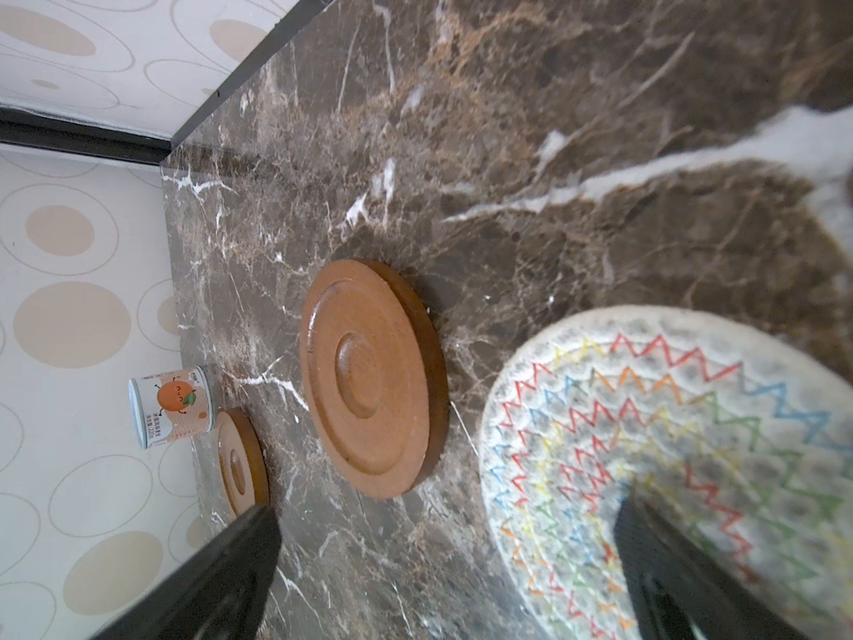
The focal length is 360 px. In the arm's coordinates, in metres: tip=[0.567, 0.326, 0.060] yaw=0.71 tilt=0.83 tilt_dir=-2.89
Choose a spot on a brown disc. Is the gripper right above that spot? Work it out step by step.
Brown disc: pixel (372, 365)
Spot straight below the gripper: (517, 470)
Error right in the image: about -0.080 m
Error up in the image: about 0.019 m
Image right, in the arm's axes = (cos(yaw), sin(yaw)) = (cos(0.71), sin(0.71)) = (0.758, 0.652)
Image up, in the arm's axes = (-sin(yaw), cos(yaw)) = (-0.652, 0.758)
Move = error right * image right + error up * image up = -0.080 * (0.758, 0.652) + 0.019 * (-0.652, 0.758) = (-0.073, -0.038) m
Goal = tip + move = (0.567, 0.326) + (-0.073, -0.038) = (0.494, 0.288) m
Length of the move = sqrt((-0.073)^2 + (-0.038)^2) = 0.082 m
Lined up (within 0.02 m)? 0.082 >= 0.02, so no
